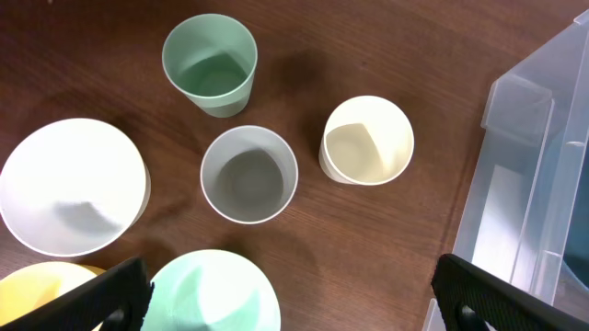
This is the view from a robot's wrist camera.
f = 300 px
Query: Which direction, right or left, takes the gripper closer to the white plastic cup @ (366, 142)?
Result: Right.
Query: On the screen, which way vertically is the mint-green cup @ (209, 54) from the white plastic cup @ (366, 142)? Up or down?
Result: Up.
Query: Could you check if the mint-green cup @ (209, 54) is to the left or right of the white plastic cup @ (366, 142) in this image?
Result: Left.
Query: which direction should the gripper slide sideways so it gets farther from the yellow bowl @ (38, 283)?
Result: Right.
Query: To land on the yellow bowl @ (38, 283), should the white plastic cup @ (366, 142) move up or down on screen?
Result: Down.
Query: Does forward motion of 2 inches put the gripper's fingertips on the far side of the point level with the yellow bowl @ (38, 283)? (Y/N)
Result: N.
